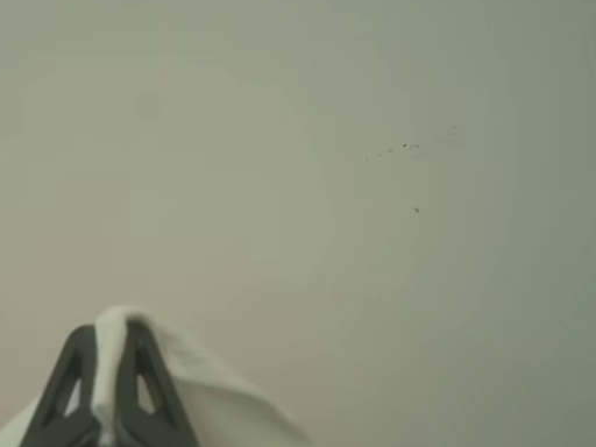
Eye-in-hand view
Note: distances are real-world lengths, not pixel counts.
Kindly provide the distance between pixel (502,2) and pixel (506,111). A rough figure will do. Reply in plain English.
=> The distance of pixel (502,2) from pixel (506,111) is about 5 centimetres.
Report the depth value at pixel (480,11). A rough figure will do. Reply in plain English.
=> The distance between the camera and pixel (480,11) comes out to 32 centimetres.
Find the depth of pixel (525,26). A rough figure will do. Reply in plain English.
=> Pixel (525,26) appears at a camera distance of 33 centimetres.
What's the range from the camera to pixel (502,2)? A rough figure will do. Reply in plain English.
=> Pixel (502,2) has a depth from the camera of 33 centimetres.
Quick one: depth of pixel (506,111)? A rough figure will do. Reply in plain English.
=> The estimated depth of pixel (506,111) from the camera is 33 centimetres.
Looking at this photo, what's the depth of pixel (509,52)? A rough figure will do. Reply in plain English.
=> In this image, the depth of pixel (509,52) is roughly 33 centimetres.
